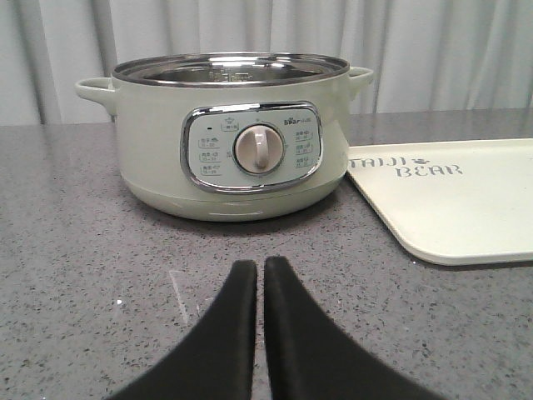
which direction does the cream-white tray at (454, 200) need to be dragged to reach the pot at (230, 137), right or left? left
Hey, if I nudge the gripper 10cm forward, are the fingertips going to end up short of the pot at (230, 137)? Yes
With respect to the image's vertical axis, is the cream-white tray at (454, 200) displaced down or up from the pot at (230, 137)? down
